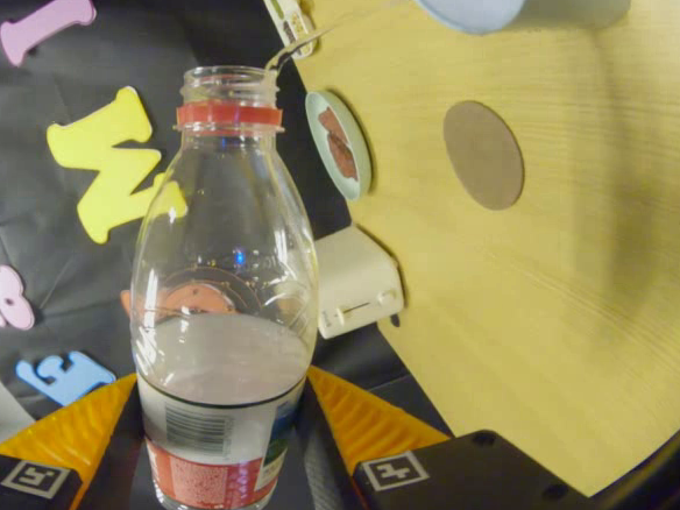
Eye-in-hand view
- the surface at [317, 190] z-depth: 0.78 metres.
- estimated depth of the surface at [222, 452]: 0.10 metres.
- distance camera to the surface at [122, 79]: 0.62 metres.
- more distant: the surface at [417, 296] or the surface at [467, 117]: The surface at [417, 296].
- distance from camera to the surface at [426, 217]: 0.47 metres.
